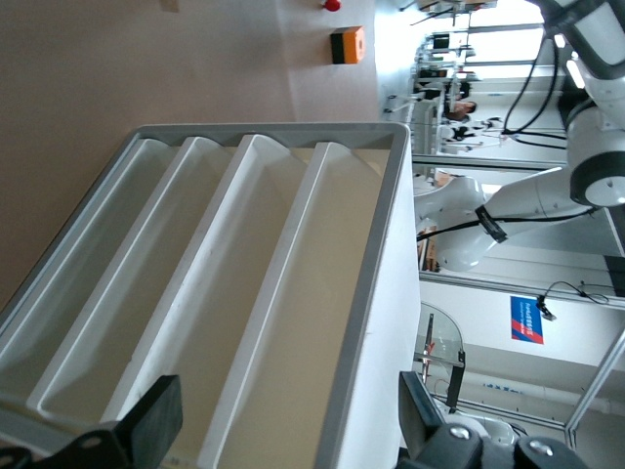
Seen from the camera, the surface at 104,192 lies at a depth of 35.1 centimetres.
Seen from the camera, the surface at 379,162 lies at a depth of 31.8 centimetres.
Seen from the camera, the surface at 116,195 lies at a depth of 35.5 centimetres.
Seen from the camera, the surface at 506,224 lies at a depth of 79.6 centimetres.
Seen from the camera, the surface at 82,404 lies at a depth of 24.9 centimetres.
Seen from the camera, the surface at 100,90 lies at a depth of 35.8 centimetres.
